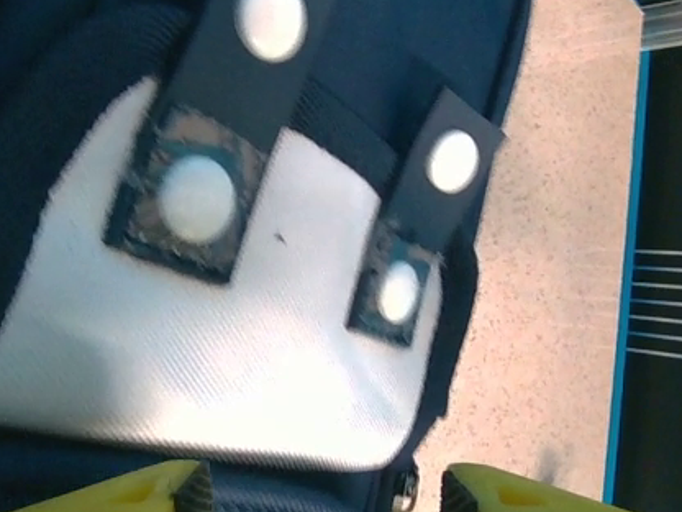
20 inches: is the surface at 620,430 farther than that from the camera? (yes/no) yes
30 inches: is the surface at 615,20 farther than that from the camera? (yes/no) no
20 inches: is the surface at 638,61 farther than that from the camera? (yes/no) yes
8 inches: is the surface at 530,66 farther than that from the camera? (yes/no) yes
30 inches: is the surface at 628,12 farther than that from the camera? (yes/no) no
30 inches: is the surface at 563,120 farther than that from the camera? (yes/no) no
